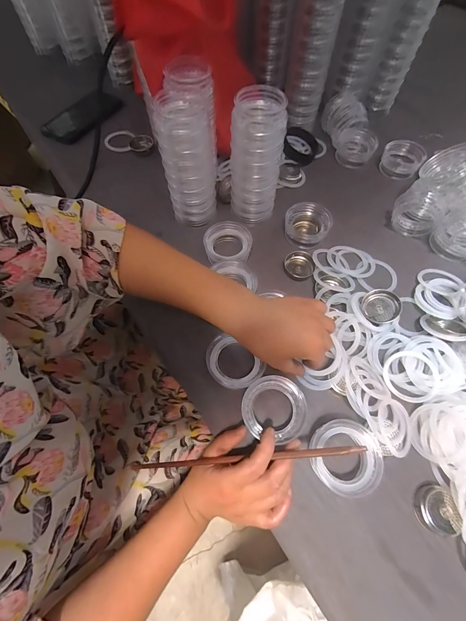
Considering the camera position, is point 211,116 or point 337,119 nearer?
point 211,116

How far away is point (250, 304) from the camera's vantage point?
0.26 metres

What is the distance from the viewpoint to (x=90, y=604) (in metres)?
0.23

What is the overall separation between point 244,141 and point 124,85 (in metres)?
0.52

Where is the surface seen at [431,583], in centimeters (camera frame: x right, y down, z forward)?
(18.6, 25.6, 25.8)

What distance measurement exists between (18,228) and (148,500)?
35.7 centimetres

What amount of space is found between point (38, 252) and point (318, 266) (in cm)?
33.5

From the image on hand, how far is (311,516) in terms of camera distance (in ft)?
0.92

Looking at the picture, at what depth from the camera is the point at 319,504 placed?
0.28 meters

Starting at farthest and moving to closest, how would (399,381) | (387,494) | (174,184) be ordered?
1. (174,184)
2. (399,381)
3. (387,494)

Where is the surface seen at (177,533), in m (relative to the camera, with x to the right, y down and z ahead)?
(-0.056, 0.226, 0.279)

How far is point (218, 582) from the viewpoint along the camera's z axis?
2.543 feet

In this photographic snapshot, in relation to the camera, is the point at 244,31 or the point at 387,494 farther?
the point at 244,31

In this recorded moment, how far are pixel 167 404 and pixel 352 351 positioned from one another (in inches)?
14.25

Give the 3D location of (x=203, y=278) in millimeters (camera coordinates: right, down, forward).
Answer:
(-30, -32, 274)

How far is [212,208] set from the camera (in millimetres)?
428

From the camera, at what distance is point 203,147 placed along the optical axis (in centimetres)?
33.8

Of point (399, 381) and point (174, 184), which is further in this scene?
point (174, 184)

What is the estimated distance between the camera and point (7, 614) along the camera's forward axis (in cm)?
19.2

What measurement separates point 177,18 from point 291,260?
0.990ft

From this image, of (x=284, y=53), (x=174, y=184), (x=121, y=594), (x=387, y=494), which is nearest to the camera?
(x=121, y=594)

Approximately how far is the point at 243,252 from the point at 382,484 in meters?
0.32

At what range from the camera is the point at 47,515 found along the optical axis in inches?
8.93
